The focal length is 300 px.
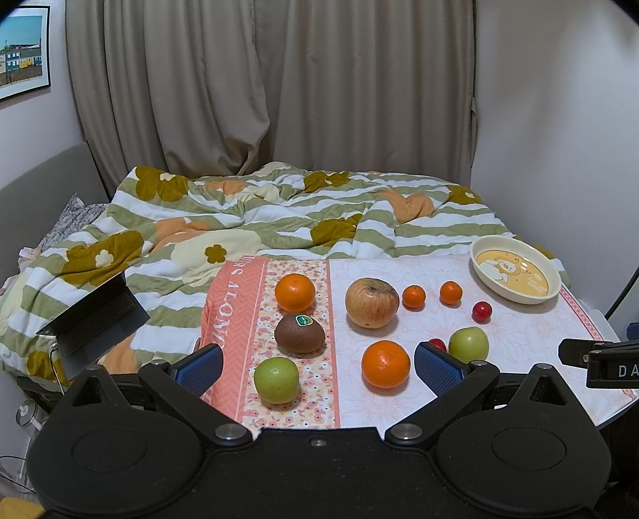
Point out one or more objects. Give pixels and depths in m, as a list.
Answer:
- striped floral quilt (279, 215): 1.028 m
- green apple (276, 379): 0.299 m
- orange (385, 363): 0.316 m

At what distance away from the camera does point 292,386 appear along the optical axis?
30.3cm

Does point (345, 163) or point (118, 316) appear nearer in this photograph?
point (118, 316)

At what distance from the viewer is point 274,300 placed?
456 mm

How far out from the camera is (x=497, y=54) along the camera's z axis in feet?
2.983

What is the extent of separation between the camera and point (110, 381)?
2.96 inches

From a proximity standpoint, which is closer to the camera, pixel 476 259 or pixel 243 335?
pixel 243 335

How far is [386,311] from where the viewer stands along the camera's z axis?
1.227 ft

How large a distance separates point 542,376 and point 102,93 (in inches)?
72.74

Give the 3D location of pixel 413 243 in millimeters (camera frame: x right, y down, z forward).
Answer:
(309, -113, 948)

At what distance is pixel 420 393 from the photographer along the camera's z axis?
32.4cm

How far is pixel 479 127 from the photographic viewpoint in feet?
4.116

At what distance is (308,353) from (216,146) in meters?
1.330

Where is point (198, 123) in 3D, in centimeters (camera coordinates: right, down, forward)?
(-58.8, -74.9, 122.7)

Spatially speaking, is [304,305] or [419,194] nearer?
[304,305]

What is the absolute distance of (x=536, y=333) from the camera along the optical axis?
1.242 feet

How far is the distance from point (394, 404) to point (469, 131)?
1533mm

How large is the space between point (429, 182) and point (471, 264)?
94.6 centimetres
